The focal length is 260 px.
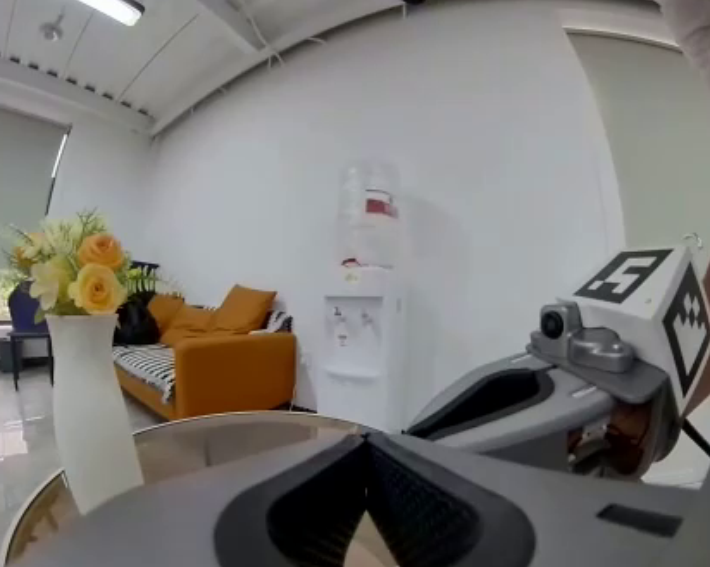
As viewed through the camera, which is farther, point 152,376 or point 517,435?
point 152,376

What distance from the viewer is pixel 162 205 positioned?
2.473 metres

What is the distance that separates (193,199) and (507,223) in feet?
8.183

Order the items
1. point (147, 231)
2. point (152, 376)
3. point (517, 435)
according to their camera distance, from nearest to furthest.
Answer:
point (517, 435) < point (152, 376) < point (147, 231)

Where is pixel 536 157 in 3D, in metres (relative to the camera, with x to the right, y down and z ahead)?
(0.844, -0.606, 1.011)

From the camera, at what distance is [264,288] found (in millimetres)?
1634

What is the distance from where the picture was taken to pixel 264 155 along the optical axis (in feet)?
5.838

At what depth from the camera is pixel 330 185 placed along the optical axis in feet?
4.871

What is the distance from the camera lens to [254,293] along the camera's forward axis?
1.561 meters

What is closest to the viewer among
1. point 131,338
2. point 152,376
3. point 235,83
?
point 152,376

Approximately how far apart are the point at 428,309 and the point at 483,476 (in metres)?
1.163

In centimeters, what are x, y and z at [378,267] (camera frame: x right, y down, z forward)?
(9.5, -6.4, 106.5)

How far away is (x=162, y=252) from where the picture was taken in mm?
2357

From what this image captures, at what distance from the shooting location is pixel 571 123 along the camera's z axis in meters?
0.938

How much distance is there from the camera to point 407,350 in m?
1.195

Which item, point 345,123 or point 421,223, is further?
point 345,123

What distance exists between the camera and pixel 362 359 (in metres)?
0.969

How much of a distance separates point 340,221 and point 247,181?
1144 millimetres

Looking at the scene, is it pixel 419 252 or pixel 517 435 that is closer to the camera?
pixel 517 435

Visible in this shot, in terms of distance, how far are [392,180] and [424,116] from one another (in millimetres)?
531

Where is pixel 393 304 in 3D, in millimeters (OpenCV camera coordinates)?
(150, 80, 993)

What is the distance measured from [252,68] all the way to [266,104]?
2.240ft

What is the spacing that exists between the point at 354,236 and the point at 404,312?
0.402 metres
